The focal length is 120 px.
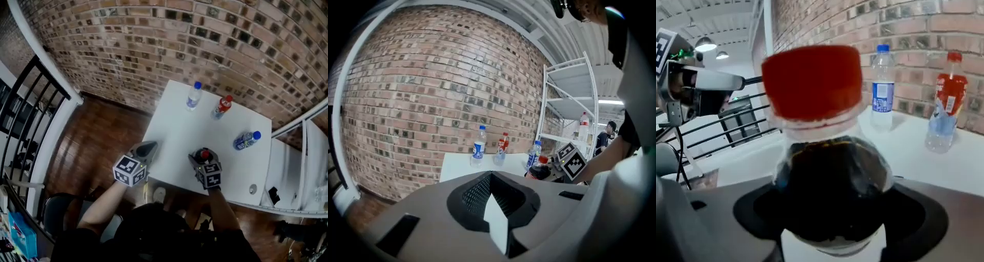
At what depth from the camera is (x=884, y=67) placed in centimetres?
22.9

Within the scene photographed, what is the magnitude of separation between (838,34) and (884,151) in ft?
2.074

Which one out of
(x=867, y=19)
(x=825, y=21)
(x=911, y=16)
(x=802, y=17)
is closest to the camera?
(x=911, y=16)

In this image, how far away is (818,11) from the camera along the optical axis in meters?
0.545

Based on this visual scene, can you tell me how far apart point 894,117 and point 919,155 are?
0.684 ft

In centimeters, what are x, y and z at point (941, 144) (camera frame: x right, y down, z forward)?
(26.6, 4.1, 18.3)

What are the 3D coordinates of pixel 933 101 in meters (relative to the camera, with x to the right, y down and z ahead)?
(0.387, -0.092, 0.282)

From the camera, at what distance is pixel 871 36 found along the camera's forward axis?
0.369 meters

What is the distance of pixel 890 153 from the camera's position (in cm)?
24.2

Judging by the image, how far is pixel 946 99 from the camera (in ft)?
0.465

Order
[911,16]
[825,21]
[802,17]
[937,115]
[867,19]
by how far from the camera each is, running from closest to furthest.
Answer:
[937,115] → [911,16] → [867,19] → [825,21] → [802,17]

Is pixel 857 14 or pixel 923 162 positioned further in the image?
pixel 857 14

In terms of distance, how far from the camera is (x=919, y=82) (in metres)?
0.301

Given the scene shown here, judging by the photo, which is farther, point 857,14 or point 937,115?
point 857,14

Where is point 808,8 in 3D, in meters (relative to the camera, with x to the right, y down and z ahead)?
(-0.119, -0.890, 0.598)

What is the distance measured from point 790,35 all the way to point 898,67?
1145mm

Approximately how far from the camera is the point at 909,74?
12.56 inches

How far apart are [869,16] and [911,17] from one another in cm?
18.7

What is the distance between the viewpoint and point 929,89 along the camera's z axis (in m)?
0.281

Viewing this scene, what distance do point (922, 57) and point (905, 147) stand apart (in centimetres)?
31.4

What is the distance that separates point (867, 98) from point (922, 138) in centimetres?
33.2

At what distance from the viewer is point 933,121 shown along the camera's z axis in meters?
0.185

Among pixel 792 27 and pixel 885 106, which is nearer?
pixel 885 106
